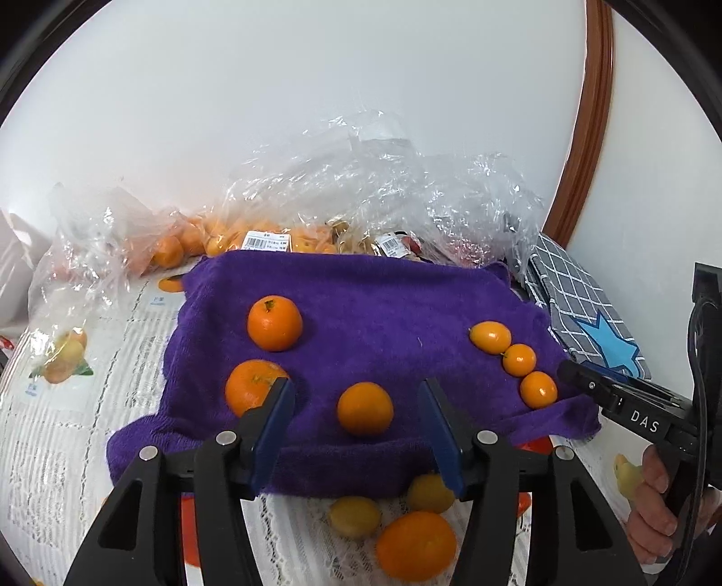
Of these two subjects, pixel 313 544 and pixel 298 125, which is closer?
pixel 313 544

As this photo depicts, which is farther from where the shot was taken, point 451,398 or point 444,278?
point 444,278

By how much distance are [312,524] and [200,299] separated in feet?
0.58

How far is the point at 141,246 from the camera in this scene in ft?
0.73

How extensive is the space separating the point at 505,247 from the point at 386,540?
381mm

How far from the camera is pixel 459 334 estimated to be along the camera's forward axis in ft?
0.86

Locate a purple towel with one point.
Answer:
[397,297]

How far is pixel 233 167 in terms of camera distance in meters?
0.32

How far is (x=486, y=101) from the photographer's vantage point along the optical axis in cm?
34.4

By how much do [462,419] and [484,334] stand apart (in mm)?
179

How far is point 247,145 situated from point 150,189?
162 millimetres

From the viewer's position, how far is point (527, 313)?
260mm

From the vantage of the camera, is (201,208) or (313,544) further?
(201,208)

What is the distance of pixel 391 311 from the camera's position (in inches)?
10.83

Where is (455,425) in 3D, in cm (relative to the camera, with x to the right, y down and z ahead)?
(3.2, 3.7, 8.0)

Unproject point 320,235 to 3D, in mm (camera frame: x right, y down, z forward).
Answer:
(-45, -92, 325)

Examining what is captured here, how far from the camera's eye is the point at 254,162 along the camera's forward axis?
1.027 feet

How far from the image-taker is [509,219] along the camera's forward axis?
0.33 metres
